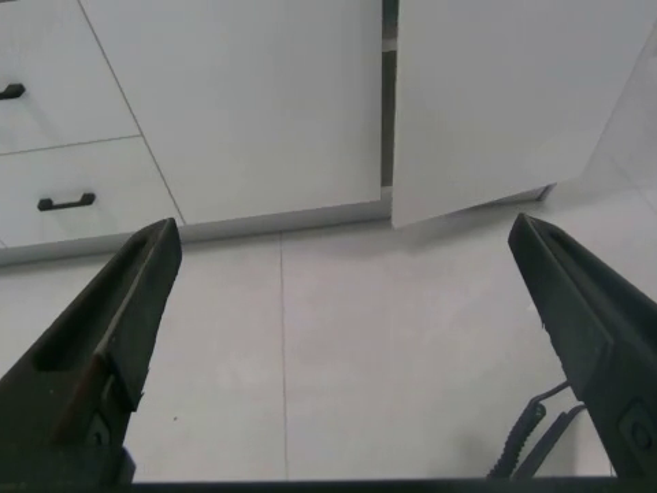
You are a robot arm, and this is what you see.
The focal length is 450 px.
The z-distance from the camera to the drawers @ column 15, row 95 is 635 millimetres.
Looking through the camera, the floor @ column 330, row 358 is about 793 millimetres away.
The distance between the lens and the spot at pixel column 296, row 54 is 644 millimetres.
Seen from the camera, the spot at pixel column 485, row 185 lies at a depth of 867 millimetres.
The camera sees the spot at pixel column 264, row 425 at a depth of 725 millimetres.
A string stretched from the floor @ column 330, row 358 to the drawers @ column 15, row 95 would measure 636 millimetres.
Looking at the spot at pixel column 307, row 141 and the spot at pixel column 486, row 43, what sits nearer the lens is the spot at pixel column 486, row 43.
